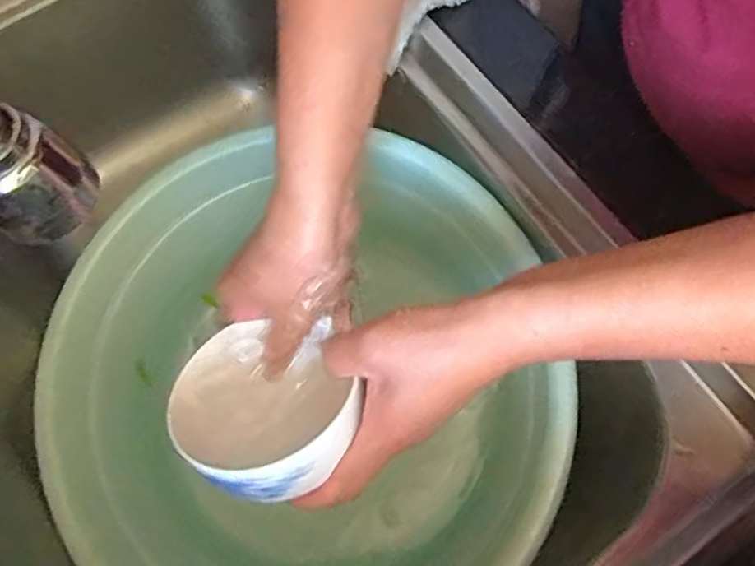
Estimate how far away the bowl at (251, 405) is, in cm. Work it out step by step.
Edge pixels: (167, 410), (362, 410)
Actual span ≈ 11.0 cm
Span in the image = 362 - 167 = 195 px
Focal length ≈ 650 px
Distance from the camera = focal length × actual span / span in the image = 650 × 11.0 / 195 = 36.7 cm
